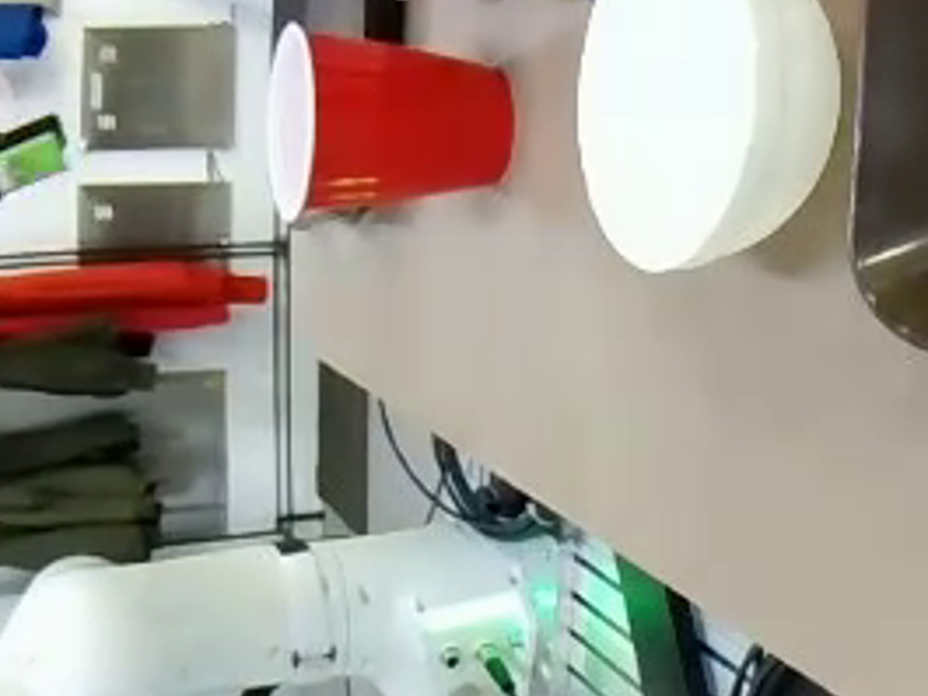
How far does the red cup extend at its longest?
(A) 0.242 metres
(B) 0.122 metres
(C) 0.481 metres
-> B
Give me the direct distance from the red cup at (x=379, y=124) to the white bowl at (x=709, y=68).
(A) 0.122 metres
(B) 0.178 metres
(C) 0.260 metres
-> C
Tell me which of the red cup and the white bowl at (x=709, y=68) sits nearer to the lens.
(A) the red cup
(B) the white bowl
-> B
